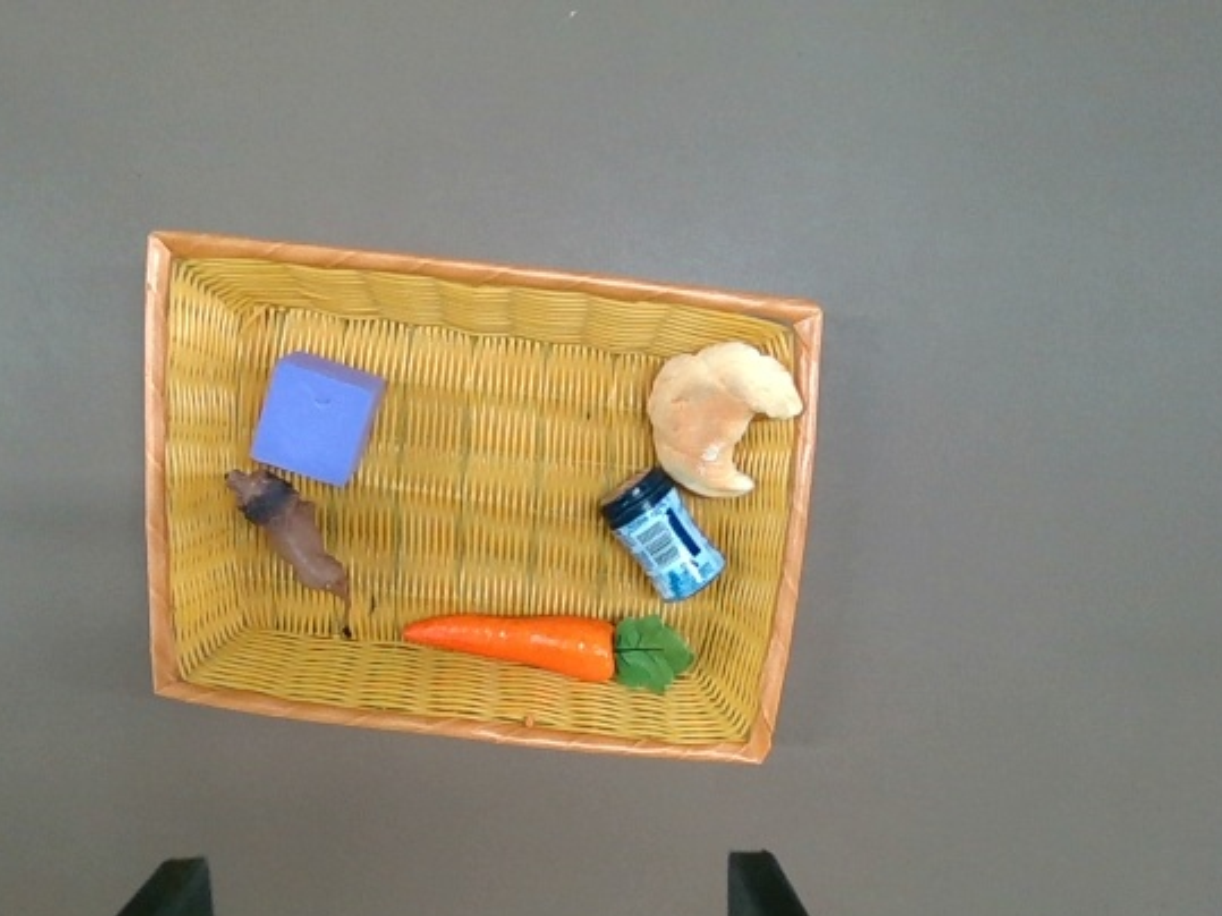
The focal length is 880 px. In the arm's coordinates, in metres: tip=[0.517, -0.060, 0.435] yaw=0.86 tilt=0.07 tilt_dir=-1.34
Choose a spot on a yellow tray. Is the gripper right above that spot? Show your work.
Yellow tray: at (481, 270)
Going straight down, the gripper lands at: (535, 526)
Offset right in the picture ≈ -0.027 m
Offset up in the picture ≈ 0.155 m
Picture right, in the arm's axes = (cos(yaw), sin(yaw)) = (cos(0.86), sin(0.86)) = (0.652, 0.758)
Picture up, in the arm's axes = (-sin(yaw), cos(yaw)) = (-0.758, 0.652)
Move = offset right × picture right + offset up × picture up = -0.027 × (0.652, 0.758) + 0.155 × (-0.758, 0.652) = (-0.135, 0.081) m
Goal = tip + move = (0.517, -0.060) + (-0.135, 0.081) = (0.382, 0.021) m
Distance to move = √((-0.135)² + 0.081²) = 0.157 m
Lined up (within 0.02 m)? 0.157 ≥ 0.02, so no
